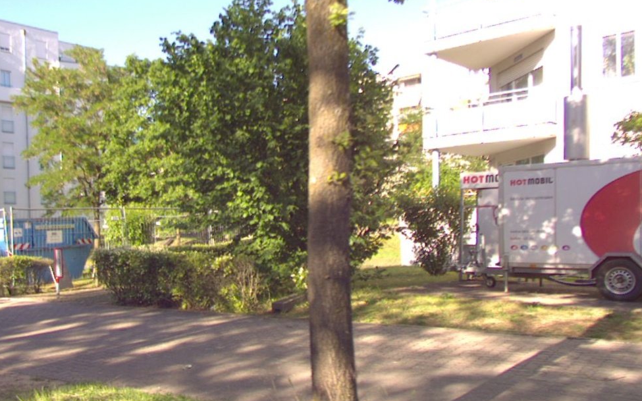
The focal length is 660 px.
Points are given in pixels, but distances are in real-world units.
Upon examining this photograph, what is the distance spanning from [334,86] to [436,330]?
514 centimetres

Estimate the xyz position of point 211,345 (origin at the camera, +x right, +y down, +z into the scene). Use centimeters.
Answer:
(-128, 166, 758)

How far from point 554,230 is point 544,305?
1.80 meters

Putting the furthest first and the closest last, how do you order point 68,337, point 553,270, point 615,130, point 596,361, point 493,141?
point 493,141
point 615,130
point 553,270
point 68,337
point 596,361

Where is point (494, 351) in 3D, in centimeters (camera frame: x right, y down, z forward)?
(171, 148, 695)

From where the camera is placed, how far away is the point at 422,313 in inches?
373

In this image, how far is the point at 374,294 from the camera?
36.7 ft

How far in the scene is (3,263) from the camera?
13.3 m

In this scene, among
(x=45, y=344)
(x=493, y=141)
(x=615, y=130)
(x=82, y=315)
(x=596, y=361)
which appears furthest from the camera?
(x=493, y=141)

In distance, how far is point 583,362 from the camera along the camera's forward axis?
6.37 meters

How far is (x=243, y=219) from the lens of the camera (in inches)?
513

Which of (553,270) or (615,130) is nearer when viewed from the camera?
(553,270)

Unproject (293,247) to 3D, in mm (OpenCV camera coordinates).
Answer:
(-499, 781, 11384)

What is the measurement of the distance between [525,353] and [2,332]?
705 cm

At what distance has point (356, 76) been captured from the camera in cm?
377

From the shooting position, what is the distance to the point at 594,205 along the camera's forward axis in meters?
10.9

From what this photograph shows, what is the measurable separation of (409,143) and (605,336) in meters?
4.56

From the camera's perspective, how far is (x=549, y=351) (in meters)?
6.90

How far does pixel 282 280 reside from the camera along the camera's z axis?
10.8 m

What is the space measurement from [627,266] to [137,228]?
1227cm

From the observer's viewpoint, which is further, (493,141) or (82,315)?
(493,141)

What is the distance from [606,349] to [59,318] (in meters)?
7.71

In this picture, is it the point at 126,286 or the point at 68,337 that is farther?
the point at 126,286
